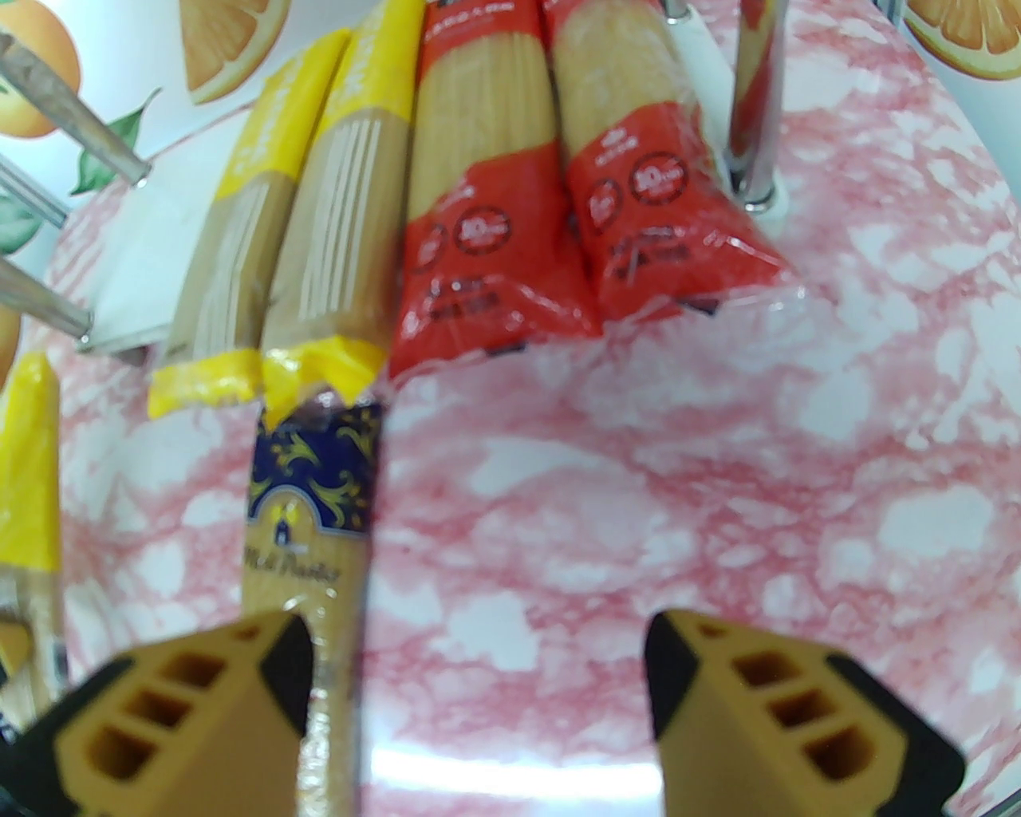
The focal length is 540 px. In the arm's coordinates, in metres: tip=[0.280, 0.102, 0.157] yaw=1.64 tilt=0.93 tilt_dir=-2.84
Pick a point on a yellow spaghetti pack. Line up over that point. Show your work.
Yellow spaghetti pack: at (210, 364)
Where the gripper would land: (586, 621)
Error right in the picture ≈ -0.150 m
Error up in the picture ≈ 0.110 m
Picture right, in the arm's axes = (cos(yaw), sin(yaw)) = (cos(1.64), sin(1.64)) = (-0.069, 0.998)
Picture up, in the arm's axes = (-sin(yaw), cos(yaw)) = (-0.998, -0.069)
Move = error right · picture right + error up · picture up = -0.150 · (-0.069, 0.998) + 0.110 · (-0.998, -0.069) = (-0.099, -0.157) m
Goal = tip + move = (0.280, 0.102) + (-0.099, -0.157) = (0.181, -0.055) m
Distance to move = √((-0.099)² + (-0.157)²) = 0.186 m
Lined up already (within 0.02 m)? 0.186 ≥ 0.02, so no
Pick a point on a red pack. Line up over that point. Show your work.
Red pack: at (494, 265)
Where the gripper would land: (586, 621)
Error right in the picture ≈ -0.010 m
Error up in the picture ≈ 0.118 m
Picture right, in the arm's axes = (cos(yaw), sin(yaw)) = (cos(1.64), sin(1.64)) = (-0.069, 0.998)
Picture up, in the arm's axes = (-sin(yaw), cos(yaw)) = (-0.998, -0.069)
Move = error right · picture right + error up · picture up = -0.010 · (-0.069, 0.998) + 0.118 · (-0.998, -0.069) = (-0.117, -0.018) m
Goal = tip + move = (0.280, 0.102) + (-0.117, -0.018) = (0.163, 0.084) m
Distance to move = √((-0.117)² + (-0.018)²) = 0.118 m
Lined up already (within 0.02 m)? 0.118 ≥ 0.02, so no
